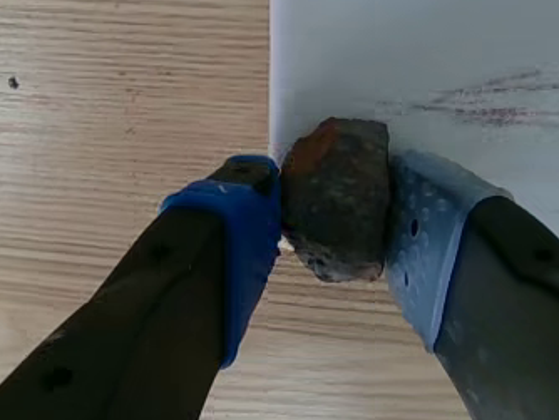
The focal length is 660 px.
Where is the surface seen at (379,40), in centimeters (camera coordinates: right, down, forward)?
(1.5, -2.6, 10.0)

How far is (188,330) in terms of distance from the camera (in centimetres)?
10.1

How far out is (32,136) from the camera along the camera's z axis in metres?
0.134

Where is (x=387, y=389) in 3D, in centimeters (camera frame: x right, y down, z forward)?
(2.6, 4.2, 15.8)

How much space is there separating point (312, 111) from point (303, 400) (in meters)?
0.081

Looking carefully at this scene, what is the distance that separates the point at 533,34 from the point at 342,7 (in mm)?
29

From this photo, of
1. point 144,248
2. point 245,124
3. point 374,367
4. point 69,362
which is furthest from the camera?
point 374,367

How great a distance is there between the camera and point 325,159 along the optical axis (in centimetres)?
12.1

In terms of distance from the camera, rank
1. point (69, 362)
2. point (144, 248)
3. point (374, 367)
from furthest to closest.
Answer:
point (374, 367) > point (144, 248) > point (69, 362)

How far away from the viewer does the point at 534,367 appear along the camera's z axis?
9.5 centimetres

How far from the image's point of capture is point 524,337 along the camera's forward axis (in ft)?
0.314

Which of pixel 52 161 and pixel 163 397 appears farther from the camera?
pixel 52 161

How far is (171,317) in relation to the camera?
0.306 ft

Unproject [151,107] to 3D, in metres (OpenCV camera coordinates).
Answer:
(-0.025, -0.020, 0.127)

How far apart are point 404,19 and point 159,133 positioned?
0.179 ft

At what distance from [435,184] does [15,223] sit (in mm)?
93

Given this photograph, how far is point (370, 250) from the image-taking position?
128mm

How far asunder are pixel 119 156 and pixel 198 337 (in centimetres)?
4.6

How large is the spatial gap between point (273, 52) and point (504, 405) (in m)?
0.067

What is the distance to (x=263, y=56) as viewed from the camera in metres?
0.118

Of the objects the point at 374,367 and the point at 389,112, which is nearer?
the point at 389,112

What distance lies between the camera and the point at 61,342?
8.4 cm
